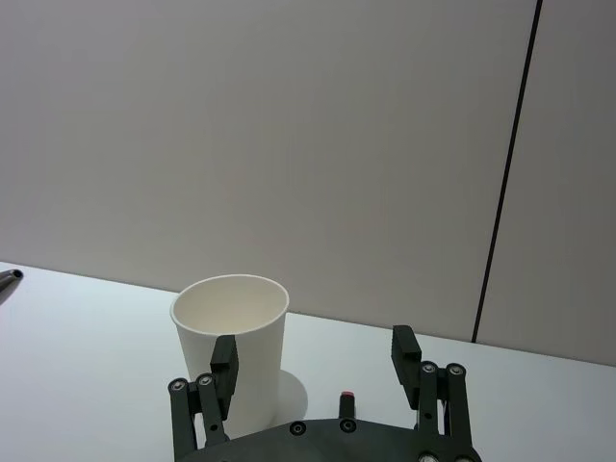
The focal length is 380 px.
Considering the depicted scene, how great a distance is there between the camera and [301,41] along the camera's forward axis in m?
0.368

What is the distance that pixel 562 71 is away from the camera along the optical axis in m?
0.314

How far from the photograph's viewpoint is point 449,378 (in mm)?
138

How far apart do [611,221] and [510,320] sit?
13.3 centimetres

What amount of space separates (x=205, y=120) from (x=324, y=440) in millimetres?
391

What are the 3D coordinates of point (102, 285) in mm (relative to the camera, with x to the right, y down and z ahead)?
(-284, 76, 527)

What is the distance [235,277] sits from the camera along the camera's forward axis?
0.319 meters

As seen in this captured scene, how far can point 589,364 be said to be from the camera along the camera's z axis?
388 mm

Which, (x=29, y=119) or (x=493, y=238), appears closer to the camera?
(x=493, y=238)

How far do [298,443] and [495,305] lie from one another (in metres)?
0.364

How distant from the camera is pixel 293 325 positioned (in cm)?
45.2

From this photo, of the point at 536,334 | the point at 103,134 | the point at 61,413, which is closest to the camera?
the point at 61,413

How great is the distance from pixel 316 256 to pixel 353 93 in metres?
0.183

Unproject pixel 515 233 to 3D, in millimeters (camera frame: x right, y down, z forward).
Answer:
(205, 2, 368)

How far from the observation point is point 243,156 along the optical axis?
42.7cm

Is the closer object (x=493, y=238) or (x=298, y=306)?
(x=493, y=238)

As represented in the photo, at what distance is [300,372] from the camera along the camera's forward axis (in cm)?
37.8

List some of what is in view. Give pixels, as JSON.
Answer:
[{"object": "cup", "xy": [230, 328]}]
